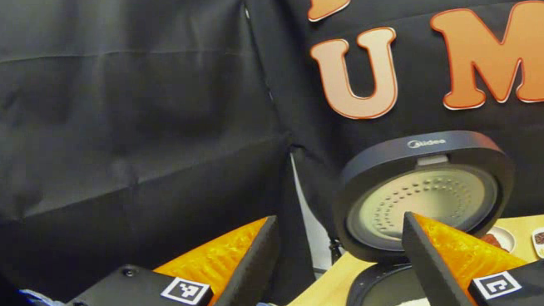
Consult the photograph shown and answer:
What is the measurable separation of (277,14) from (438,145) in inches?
39.09

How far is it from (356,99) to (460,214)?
2.023ft

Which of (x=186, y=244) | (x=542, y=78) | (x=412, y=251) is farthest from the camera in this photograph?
(x=186, y=244)

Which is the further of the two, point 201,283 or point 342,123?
point 342,123

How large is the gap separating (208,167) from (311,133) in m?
0.462

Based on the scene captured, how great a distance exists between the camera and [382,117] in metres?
0.776

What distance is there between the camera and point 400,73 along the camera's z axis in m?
0.671

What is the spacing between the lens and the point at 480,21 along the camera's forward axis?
43.8 centimetres

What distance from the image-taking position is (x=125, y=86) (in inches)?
23.67

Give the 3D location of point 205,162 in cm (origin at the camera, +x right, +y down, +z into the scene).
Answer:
(-20.6, 3.8, 81.0)

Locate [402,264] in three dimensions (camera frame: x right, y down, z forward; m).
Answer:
(0.190, 0.212, 0.357)

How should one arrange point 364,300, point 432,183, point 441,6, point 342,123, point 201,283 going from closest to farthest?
point 201,283 → point 432,183 → point 364,300 → point 441,6 → point 342,123

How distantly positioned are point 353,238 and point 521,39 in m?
0.659

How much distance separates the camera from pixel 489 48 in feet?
1.478

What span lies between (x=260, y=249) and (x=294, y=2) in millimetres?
1032

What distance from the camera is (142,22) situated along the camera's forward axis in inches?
24.82

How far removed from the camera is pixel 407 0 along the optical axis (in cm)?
57.4

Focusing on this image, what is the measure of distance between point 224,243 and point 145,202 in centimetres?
60.0

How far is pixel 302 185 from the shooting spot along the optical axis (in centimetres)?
119.9

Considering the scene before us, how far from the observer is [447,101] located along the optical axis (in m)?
0.587

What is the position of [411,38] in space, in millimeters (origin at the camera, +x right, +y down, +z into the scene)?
(382, -360, 605)

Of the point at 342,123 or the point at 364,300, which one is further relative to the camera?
the point at 342,123

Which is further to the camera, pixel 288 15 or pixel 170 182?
pixel 288 15
